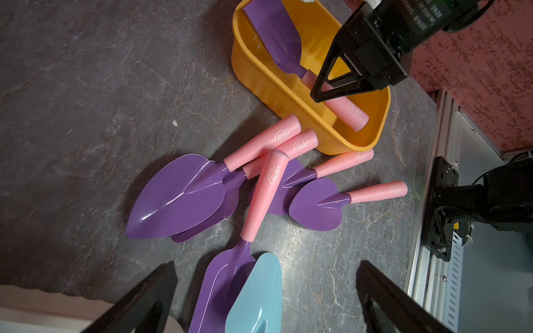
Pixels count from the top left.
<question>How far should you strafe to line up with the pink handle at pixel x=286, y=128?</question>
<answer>Right: 27 mm.</answer>
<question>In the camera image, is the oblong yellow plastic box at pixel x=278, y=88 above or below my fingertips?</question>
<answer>Above.</answer>
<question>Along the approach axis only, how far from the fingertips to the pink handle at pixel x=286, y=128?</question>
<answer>160 mm.</answer>
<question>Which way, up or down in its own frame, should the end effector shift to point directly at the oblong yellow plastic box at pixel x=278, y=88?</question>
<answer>Up.</answer>
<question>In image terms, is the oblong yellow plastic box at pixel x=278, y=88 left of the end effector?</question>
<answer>Nope.</answer>
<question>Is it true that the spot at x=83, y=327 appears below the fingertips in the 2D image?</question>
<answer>Yep.</answer>
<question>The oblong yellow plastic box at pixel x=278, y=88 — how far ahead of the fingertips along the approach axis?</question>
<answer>181 mm.</answer>
